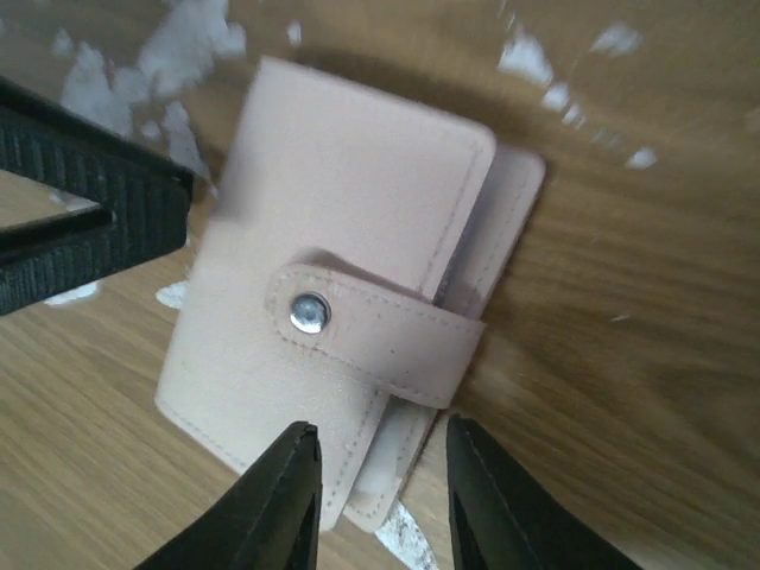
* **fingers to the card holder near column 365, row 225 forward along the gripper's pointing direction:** 1.2 in
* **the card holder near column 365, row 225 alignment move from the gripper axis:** 0.2 in to the left, then 1.5 in up
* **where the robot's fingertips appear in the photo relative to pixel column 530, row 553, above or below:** above
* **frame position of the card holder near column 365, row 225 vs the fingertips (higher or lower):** higher
